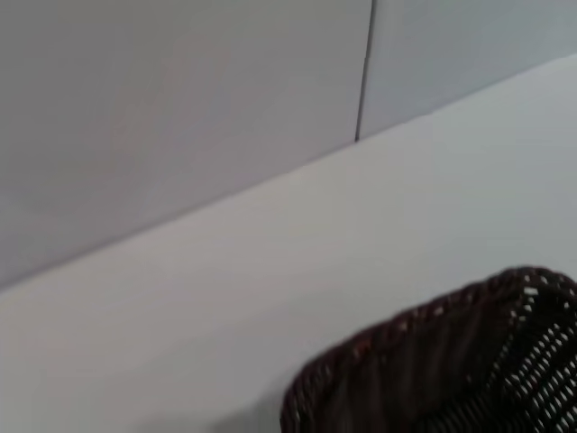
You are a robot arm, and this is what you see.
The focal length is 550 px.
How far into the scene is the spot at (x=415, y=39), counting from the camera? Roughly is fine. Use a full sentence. From the viewpoint of this photo, the spot at (x=415, y=39) is 55 centimetres away.
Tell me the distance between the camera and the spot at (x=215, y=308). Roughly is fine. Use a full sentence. From the lens, the spot at (x=215, y=308) is about 49 centimetres away.
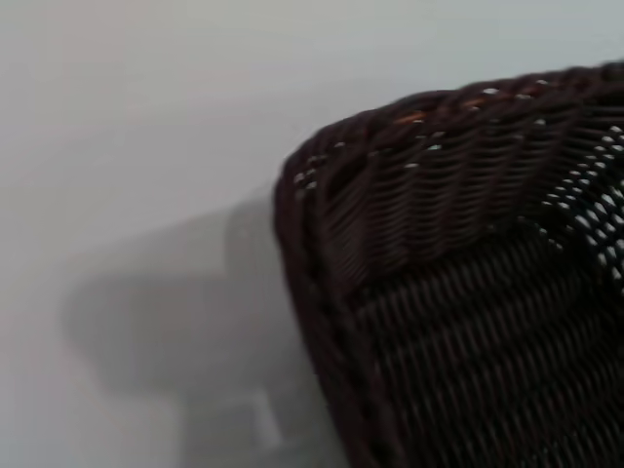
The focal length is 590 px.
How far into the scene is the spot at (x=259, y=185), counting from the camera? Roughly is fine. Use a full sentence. From the viewpoint of this photo, the spot at (x=259, y=185) is 33 centimetres away.
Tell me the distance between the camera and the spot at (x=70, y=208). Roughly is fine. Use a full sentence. From the lens, the spot at (x=70, y=208) is about 31 centimetres away.
